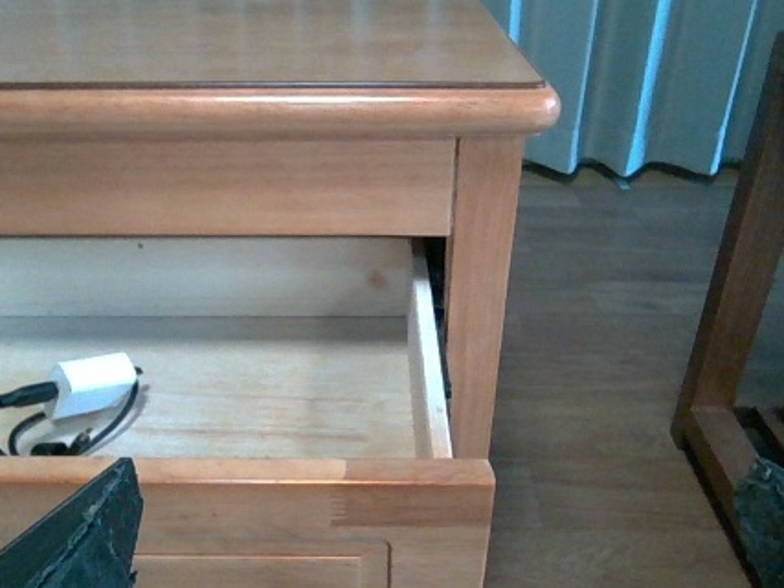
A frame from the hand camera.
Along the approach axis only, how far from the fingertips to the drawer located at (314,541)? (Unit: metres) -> about 0.128 metres
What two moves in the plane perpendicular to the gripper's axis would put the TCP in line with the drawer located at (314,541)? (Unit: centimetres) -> left 2.9 centimetres, down 15.2 centimetres
